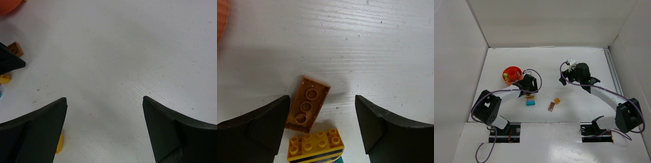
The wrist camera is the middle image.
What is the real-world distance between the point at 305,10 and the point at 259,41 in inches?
2.16

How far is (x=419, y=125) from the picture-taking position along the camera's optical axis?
0.062 metres

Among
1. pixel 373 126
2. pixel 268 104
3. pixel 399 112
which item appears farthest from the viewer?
pixel 399 112

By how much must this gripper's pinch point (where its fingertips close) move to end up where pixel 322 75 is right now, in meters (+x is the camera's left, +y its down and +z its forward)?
(-0.001, -0.025, 0.001)

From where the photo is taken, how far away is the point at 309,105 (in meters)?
0.151

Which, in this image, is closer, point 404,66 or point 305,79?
point 305,79

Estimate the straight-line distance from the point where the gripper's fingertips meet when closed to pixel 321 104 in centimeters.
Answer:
0.7

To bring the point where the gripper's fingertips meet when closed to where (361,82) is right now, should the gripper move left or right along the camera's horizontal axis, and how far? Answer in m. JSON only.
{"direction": "right", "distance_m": 0.049}

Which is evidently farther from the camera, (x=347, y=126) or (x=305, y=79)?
(x=347, y=126)

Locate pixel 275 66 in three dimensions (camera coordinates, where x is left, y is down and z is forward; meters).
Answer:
(0.054, -0.017, 0.139)

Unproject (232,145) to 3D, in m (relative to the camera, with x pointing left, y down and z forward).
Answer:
(0.044, 0.029, 0.062)

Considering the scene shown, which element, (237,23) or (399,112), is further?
(399,112)

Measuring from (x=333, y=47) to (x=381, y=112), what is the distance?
85 millimetres

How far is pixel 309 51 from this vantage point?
141 millimetres

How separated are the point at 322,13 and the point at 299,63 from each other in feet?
0.183

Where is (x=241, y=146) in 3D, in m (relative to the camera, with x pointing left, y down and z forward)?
(0.044, 0.032, 0.067)

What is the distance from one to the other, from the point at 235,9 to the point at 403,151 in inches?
6.42

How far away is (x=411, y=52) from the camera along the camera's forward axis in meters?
0.162

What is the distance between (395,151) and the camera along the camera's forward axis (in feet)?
0.216

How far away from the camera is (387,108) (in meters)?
0.180

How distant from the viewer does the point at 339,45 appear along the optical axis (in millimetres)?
144

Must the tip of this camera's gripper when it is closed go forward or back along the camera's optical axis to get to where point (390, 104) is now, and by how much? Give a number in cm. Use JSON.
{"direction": "forward", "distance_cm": 3.0}

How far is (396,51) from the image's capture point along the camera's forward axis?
0.158 m

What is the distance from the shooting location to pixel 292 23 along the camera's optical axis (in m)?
0.130

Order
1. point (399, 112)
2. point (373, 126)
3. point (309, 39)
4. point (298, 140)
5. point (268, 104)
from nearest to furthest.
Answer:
point (373, 126), point (268, 104), point (309, 39), point (298, 140), point (399, 112)

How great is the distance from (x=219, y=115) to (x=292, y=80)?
0.088 meters

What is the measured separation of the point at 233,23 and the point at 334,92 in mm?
122
